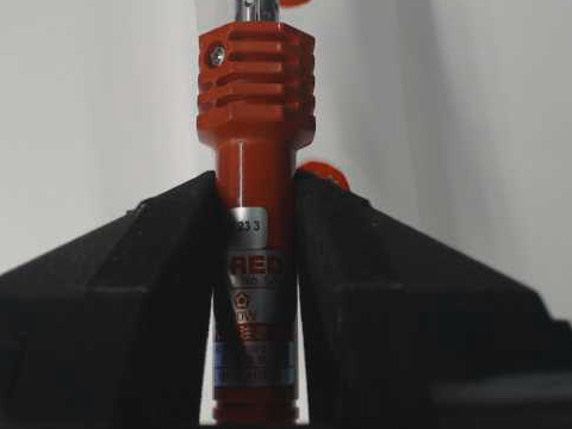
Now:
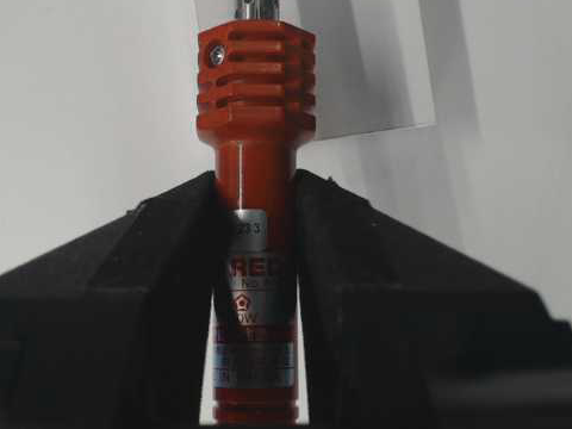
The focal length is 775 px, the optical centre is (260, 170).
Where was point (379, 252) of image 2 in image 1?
on the gripper
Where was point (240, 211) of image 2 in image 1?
moved
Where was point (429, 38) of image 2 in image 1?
hidden
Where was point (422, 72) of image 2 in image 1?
hidden
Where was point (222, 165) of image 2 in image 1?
on the gripper
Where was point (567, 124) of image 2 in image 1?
hidden
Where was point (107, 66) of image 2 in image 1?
hidden
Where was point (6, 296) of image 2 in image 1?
on the gripper
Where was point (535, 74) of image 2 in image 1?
hidden
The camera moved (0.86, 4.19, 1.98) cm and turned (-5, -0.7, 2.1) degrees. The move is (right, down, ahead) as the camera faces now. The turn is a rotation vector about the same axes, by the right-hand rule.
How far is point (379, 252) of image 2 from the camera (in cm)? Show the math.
Match in image 1: it moves with the camera, so can't triangulate
Depth by eye ≈ 9.7 cm
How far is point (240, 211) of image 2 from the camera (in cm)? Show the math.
Match in image 1: it moved, so can't triangulate
Depth by eye ≈ 14.7 cm
